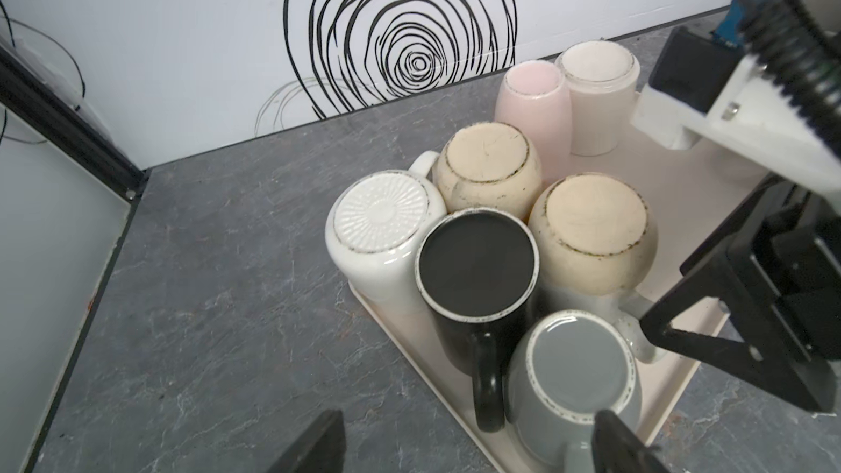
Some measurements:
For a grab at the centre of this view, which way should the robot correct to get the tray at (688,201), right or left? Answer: right
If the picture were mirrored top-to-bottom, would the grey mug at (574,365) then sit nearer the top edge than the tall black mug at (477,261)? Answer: yes
